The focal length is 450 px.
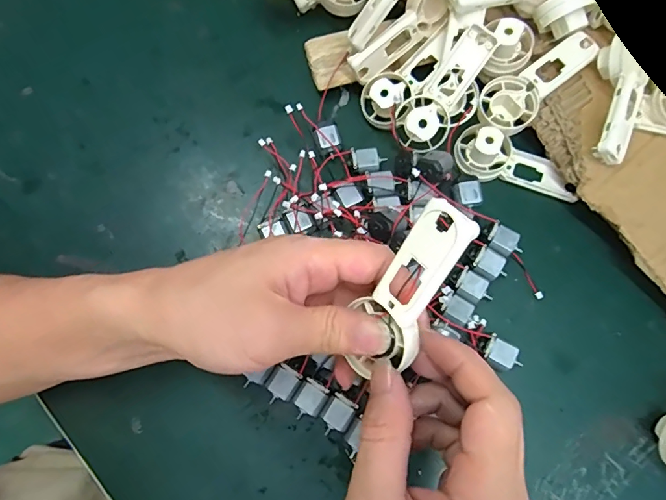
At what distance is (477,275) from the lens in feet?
0.981

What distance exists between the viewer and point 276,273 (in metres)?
0.202

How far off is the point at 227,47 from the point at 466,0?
192mm

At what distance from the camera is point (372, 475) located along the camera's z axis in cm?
17.5

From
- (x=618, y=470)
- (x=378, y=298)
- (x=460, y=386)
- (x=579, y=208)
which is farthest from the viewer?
(x=579, y=208)

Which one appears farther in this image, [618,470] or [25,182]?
[25,182]

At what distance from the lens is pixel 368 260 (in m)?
0.214

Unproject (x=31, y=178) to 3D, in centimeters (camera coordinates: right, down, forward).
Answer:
(-23.1, -5.5, 34.2)

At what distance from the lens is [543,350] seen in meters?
0.297

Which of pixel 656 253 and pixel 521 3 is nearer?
pixel 656 253

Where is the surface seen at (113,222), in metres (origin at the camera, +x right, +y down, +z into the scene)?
(-0.164, -0.021, 0.333)

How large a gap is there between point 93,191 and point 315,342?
0.238m

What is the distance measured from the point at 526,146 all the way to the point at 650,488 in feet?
0.768

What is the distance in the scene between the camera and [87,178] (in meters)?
0.343

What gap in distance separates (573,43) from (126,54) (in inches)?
13.65

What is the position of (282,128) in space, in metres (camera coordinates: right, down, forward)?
(-0.040, -0.095, 0.348)

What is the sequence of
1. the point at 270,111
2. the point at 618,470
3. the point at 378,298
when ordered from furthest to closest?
the point at 270,111 → the point at 618,470 → the point at 378,298

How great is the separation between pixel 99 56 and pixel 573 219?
39.4 cm

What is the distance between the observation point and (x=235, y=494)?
28.0cm

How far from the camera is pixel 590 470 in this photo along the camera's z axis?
0.277 meters

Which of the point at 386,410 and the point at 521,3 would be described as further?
the point at 521,3

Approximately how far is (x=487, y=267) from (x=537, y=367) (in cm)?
7.3

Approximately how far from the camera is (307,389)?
0.282 m
